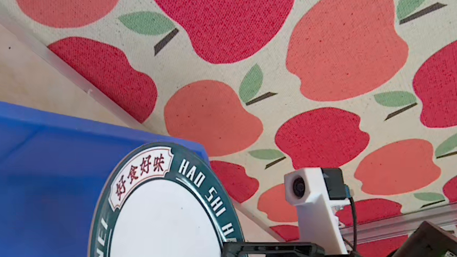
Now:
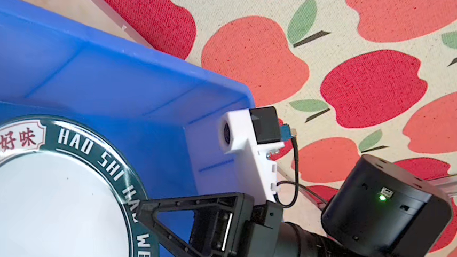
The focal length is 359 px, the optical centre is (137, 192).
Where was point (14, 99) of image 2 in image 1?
out of view
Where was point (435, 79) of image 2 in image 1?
[375, 132]
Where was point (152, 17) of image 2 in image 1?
[117, 81]
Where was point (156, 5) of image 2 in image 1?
[119, 71]
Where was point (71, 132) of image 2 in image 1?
moved
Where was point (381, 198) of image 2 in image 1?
moved
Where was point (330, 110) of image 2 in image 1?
[286, 158]
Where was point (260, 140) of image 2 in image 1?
moved
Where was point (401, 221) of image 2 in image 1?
moved
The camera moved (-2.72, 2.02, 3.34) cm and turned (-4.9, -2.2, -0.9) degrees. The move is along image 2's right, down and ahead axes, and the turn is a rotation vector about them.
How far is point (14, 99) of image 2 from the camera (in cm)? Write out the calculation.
Match in image 1: out of view, so can't triangulate
Depth ≈ 28.2 cm
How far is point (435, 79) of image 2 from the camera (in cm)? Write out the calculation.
Match in image 1: (375, 132)
Lens distortion: small, but non-square pixels can throw off triangulation
Depth ≈ 54.5 cm
